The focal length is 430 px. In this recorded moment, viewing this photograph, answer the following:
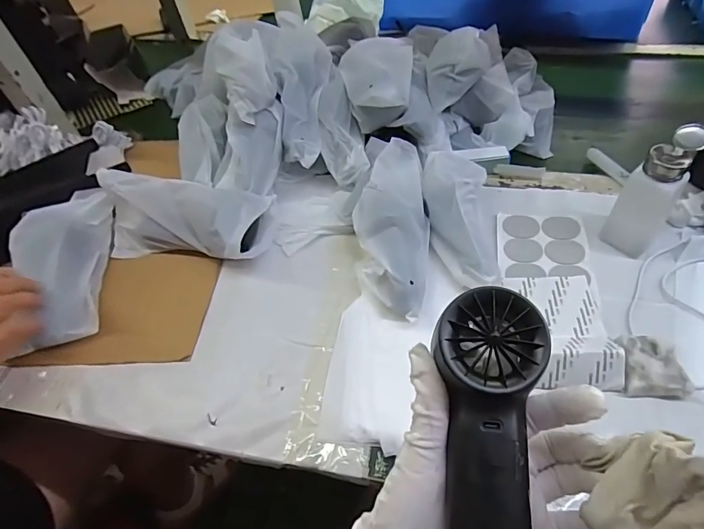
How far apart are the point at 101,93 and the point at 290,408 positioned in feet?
2.930

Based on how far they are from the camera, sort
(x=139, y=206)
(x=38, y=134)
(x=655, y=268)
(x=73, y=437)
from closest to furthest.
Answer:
(x=655, y=268) < (x=139, y=206) < (x=73, y=437) < (x=38, y=134)

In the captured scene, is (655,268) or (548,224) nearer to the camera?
(655,268)

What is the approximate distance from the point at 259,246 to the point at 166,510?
30.23 inches

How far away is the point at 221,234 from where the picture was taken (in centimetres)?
53.6

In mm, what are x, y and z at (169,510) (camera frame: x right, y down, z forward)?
(-401, 548, 1011)

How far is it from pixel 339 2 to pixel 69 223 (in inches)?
29.24

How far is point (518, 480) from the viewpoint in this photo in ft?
0.664

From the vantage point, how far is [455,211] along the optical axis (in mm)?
492

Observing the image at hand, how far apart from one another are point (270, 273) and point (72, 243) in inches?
9.60

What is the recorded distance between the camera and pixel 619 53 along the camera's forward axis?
2.992 feet

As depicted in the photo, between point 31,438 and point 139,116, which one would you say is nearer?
point 31,438

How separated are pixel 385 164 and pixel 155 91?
0.631m

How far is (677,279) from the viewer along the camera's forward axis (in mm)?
461

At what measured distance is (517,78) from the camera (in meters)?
0.661

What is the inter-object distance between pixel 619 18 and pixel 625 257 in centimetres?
67.8

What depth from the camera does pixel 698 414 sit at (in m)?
0.368

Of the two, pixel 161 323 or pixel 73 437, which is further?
pixel 73 437

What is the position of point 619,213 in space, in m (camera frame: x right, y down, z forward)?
(0.318, -0.060, 0.478)

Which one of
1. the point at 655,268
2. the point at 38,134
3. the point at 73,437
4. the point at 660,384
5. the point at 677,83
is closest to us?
the point at 660,384

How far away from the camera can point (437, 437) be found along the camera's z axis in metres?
0.219

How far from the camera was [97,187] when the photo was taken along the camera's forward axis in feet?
2.038

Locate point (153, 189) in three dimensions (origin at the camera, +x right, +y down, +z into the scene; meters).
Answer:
(-0.252, -0.097, 0.587)
